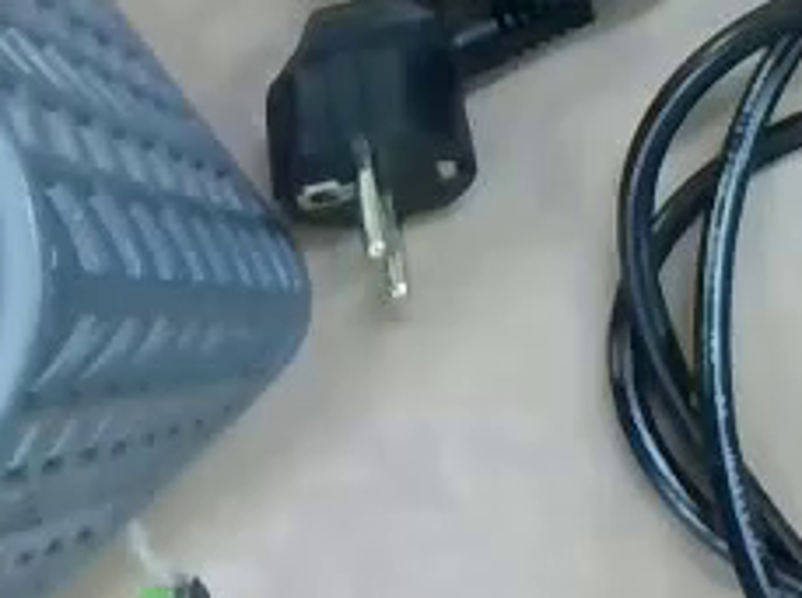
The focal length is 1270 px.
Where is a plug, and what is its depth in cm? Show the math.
Location: (369, 124)
Opposite edges: (306, 28), (472, 139)
Span in the image = sqrt((472 - 306)^2 + (139 - 28)^2) = 200 px
Real span: about 3.7 cm
Distance from the camera = focal length * real span / span in the image = 1270 * 3.7 / 200 = 23.5 cm
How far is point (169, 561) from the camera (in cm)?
24.8
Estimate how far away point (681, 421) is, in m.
0.232
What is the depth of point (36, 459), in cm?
14.9
